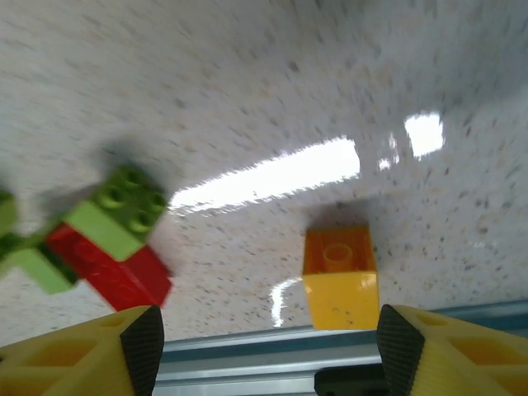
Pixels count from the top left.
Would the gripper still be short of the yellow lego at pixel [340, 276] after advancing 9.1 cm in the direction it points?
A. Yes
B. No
B
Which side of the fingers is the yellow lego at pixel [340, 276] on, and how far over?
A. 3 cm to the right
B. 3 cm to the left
A
